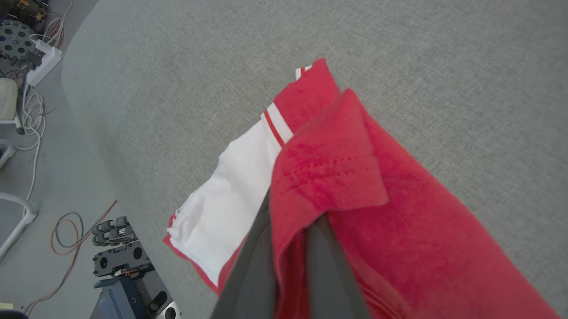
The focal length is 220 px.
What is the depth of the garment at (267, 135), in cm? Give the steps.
True span ≈ 17.3 cm
Edge pixels: (191, 261), (310, 65)
Span in pixels = sqrt((310 - 191)^2 + (261 - 65)^2) = 229 px
Depth = focal length * true span / span in pixels = 220 * 17.3 / 229 = 16.6 cm
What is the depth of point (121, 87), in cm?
27.9
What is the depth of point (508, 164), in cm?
12.6
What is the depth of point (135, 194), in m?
0.243
